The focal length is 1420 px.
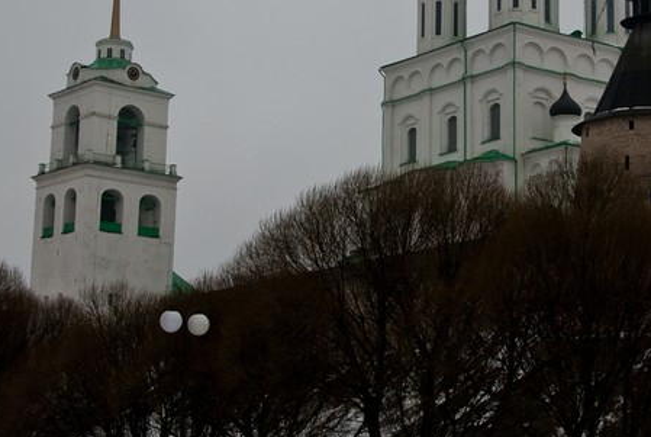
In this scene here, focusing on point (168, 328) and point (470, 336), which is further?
point (470, 336)

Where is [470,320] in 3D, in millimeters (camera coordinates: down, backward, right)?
(1599, -22363, 2283)

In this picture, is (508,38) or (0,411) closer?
(0,411)

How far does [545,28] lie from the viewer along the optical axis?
51.3 meters

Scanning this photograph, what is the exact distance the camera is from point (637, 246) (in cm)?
2378

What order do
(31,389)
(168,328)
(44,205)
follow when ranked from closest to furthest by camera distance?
1. (168,328)
2. (31,389)
3. (44,205)

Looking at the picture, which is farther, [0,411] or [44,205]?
[44,205]

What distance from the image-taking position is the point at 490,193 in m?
25.8

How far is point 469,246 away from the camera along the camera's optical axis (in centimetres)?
2431

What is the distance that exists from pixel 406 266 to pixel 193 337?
4.78 metres

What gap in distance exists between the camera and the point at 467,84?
50.5m

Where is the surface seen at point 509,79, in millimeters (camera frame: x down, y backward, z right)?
(-4840, -48996, 6401)

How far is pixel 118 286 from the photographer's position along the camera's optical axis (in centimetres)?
4662

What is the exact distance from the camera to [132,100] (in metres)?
57.7

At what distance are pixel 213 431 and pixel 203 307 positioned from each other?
120 inches

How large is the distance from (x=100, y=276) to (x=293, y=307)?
32.4 metres

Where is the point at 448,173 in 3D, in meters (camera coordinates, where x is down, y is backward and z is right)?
(-0.85, -26.80, 2.33)

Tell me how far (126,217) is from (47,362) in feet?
93.0

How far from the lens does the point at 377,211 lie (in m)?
23.8

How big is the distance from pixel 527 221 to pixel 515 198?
3277 mm

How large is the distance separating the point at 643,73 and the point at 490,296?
16277 millimetres

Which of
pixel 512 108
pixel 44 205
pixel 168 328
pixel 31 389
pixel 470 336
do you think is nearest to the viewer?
pixel 168 328

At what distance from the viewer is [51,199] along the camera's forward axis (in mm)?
58196
